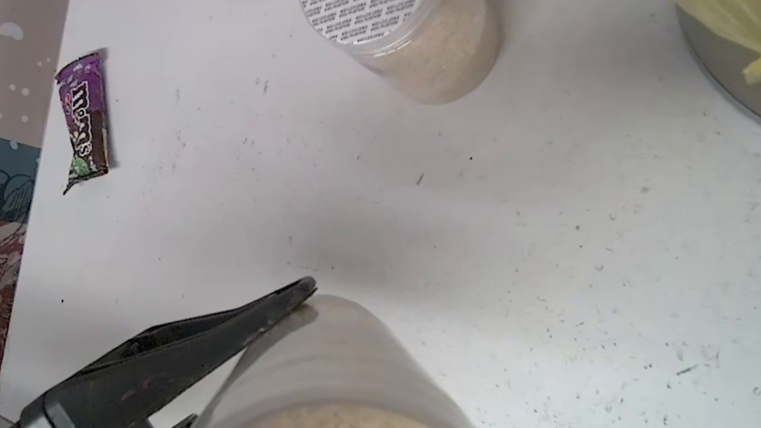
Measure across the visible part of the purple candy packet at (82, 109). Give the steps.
Actual size ≈ 11.7 cm
Opposite edges: (80, 58), (85, 179)
Size in pixels = √((85 − 80)² + (179 − 58)²) = 121 px
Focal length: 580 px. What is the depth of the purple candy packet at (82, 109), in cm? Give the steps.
Distance from the camera = focal length × actual size ÷ size in pixels = 580 × 11.7 ÷ 121 = 56.1 cm
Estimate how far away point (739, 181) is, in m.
0.314
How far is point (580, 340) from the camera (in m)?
0.345
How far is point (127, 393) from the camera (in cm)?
16.6
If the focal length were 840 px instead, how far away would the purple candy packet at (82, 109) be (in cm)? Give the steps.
Distance from the camera = focal length × actual size ÷ size in pixels = 840 × 11.7 ÷ 121 = 81.2 cm
